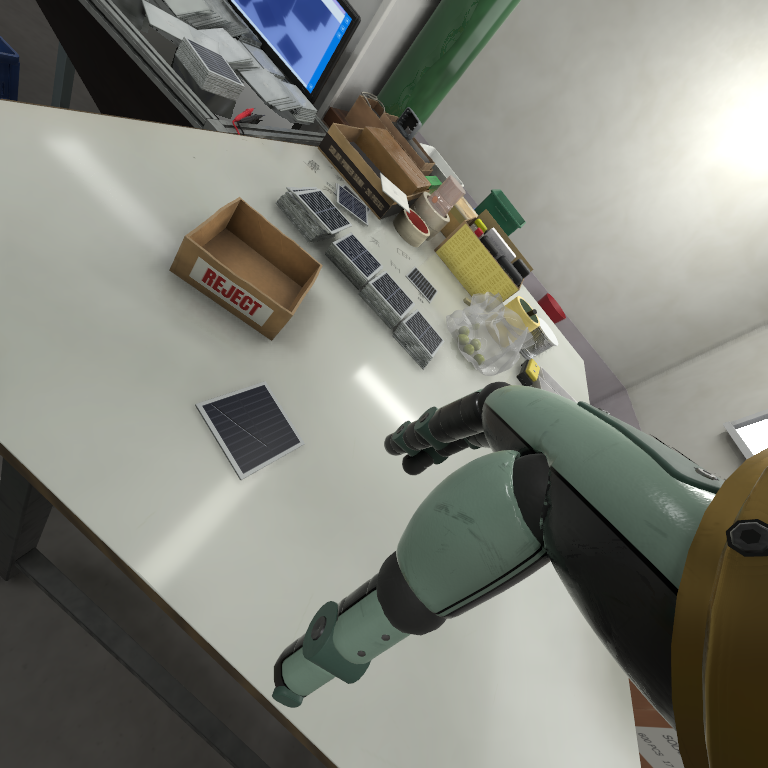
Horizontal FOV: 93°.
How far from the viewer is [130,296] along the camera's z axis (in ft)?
1.111

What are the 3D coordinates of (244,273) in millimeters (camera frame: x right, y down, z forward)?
(-173, -137, 451)

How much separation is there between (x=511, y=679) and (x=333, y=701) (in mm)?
242

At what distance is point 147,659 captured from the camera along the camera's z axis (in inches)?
26.03

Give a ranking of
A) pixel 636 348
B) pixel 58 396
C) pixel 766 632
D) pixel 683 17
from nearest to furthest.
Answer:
pixel 766 632 → pixel 58 396 → pixel 683 17 → pixel 636 348

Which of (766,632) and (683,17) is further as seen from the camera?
(683,17)

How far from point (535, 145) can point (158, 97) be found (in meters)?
2.913

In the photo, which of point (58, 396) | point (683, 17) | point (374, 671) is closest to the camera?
point (58, 396)

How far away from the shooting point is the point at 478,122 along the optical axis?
111.53 inches

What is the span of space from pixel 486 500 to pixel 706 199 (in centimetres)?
365.1

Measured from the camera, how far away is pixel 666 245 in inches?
110.18

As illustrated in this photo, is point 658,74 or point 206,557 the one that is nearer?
point 206,557

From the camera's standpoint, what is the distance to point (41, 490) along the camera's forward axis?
0.242m

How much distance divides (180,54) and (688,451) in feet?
10.506

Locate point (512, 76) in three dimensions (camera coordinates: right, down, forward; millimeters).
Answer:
(930, -2226, 2633)

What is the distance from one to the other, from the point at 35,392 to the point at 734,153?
12.208ft

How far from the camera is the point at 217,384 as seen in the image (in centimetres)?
35.3

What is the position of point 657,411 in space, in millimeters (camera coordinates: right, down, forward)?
(2208, 222, 2935)

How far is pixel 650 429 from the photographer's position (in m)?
2.844

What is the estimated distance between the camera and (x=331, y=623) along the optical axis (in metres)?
0.094

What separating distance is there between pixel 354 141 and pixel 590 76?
2634 mm

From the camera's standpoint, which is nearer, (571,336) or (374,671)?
(374,671)

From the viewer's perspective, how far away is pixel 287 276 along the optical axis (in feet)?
1.654
